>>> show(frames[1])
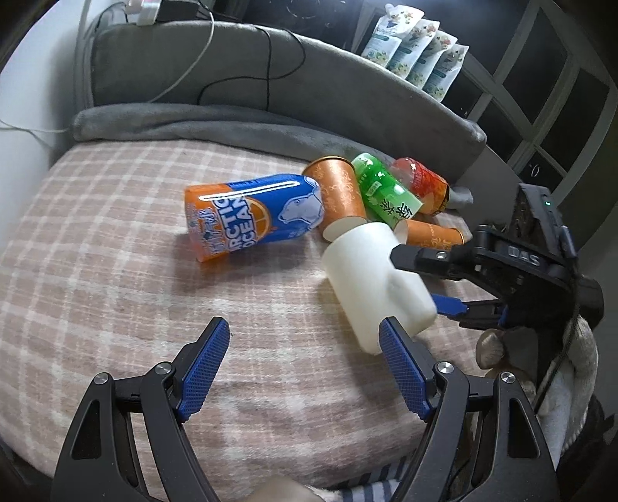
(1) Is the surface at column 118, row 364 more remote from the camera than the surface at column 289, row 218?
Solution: no
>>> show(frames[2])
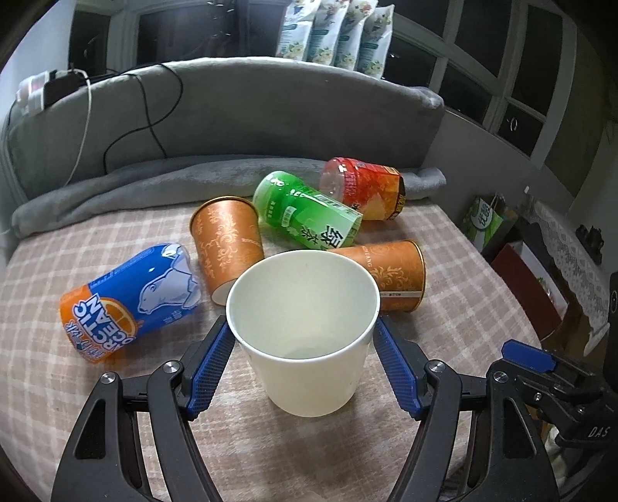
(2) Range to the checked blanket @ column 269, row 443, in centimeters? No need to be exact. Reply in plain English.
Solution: Around 13 cm.
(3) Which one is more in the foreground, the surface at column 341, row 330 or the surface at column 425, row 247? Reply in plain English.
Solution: It's the surface at column 341, row 330.
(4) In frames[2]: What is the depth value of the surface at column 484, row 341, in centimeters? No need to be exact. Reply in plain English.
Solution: Depth: 21 cm.
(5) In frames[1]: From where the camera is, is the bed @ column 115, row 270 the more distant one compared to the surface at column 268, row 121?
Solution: no
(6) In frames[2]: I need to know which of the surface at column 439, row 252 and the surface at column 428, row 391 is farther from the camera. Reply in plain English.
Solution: The surface at column 439, row 252, by depth.
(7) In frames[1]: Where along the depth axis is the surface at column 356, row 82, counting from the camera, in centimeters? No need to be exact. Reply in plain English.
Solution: It's roughly 30 cm from the lens.
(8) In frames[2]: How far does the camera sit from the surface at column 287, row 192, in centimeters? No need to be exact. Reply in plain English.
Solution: 25 cm, roughly.
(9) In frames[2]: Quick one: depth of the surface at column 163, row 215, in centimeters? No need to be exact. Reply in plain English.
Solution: Looks like 28 cm.
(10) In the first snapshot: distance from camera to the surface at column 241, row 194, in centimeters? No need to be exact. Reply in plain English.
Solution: Close to 18 cm.
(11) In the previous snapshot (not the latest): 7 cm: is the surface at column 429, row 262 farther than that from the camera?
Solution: yes
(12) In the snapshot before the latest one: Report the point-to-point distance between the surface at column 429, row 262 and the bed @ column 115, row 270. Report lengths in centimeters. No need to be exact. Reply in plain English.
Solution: Roughly 24 cm.
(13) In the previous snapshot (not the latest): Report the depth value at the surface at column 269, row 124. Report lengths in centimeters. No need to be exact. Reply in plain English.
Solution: 32 cm or so.
